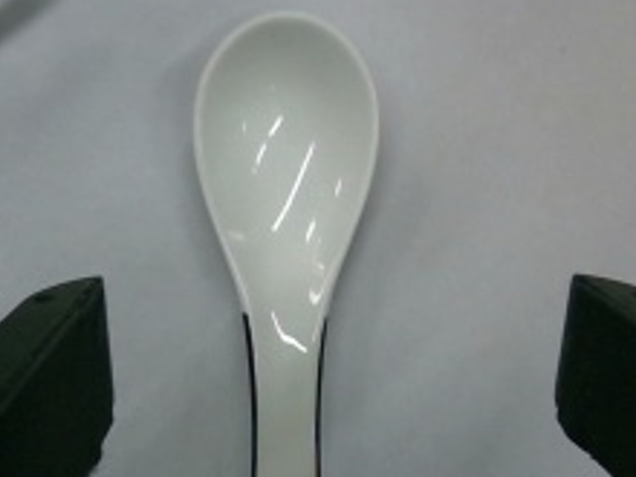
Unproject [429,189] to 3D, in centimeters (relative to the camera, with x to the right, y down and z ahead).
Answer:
(2.8, -1.2, 15.9)

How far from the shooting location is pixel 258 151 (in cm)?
15.4

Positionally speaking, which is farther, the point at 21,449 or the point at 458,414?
the point at 458,414

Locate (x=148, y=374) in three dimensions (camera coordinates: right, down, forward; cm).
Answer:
(-3.9, 3.1, 14.1)

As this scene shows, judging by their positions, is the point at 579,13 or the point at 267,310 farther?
the point at 579,13

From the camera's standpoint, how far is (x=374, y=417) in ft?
0.480

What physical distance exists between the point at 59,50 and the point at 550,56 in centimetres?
12.7

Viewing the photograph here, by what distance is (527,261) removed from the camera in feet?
0.522

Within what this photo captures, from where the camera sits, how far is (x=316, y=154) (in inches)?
6.16

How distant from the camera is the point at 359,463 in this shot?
144 millimetres

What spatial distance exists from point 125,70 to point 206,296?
0.197ft

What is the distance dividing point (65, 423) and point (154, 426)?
0.065 meters

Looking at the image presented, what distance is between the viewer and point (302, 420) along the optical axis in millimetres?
143

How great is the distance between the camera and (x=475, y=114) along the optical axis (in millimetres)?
165

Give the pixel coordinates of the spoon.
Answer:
[287, 232]

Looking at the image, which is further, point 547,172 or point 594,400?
point 547,172

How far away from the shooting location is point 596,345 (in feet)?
0.295

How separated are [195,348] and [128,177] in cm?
4.4
